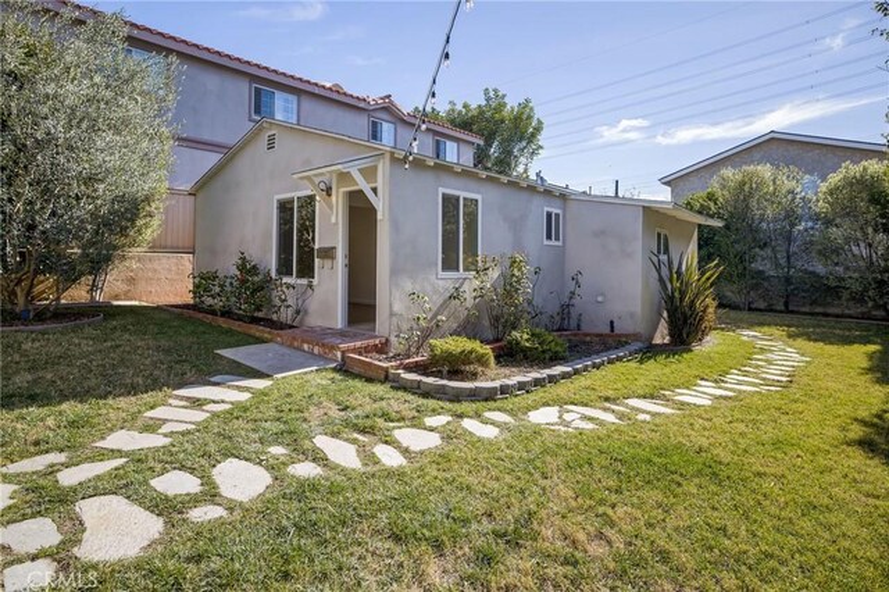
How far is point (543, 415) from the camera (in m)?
5.32
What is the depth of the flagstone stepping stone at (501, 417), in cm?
520.3
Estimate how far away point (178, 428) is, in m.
4.29
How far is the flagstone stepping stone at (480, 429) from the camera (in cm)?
478.9
